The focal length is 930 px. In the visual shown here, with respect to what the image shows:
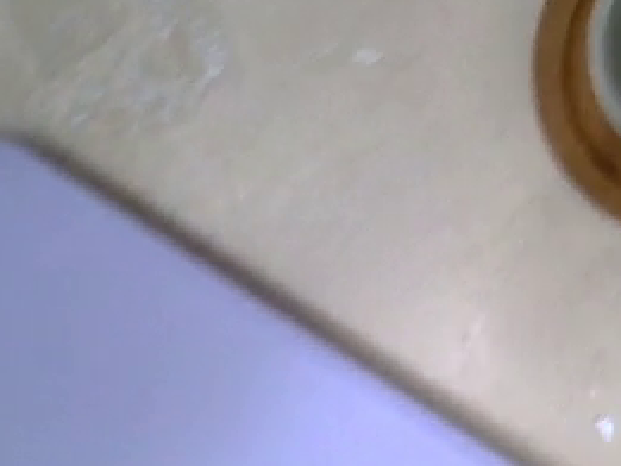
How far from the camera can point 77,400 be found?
1.213 ft

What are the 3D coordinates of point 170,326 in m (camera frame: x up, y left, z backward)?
(-0.036, 0.052, -0.354)

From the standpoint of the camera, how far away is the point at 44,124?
370 millimetres

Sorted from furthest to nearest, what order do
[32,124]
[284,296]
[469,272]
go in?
1. [32,124]
2. [284,296]
3. [469,272]

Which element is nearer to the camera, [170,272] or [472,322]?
[472,322]

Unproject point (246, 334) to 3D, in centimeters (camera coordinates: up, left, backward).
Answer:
(-3.8, 2.3, -34.4)

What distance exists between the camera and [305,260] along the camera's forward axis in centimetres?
33.8

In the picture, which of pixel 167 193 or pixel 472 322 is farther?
pixel 167 193

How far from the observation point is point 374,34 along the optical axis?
0.33 meters

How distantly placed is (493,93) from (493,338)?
83 mm

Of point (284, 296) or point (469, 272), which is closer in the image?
point (469, 272)

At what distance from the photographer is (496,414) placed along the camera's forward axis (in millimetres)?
316

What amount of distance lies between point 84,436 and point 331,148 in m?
0.15

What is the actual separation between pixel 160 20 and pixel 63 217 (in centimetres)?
8.2

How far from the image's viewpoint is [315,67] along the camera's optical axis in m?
0.33

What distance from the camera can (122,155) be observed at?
1.181 ft

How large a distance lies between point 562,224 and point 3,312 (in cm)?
21.9

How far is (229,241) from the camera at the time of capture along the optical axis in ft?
1.14

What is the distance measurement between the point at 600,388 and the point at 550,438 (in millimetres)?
25

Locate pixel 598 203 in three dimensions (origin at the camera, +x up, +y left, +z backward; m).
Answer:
(0.010, -0.092, -0.292)

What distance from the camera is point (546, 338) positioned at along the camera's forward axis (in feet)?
1.02

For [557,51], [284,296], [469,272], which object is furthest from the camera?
[284,296]

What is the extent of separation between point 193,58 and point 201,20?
0.044 feet
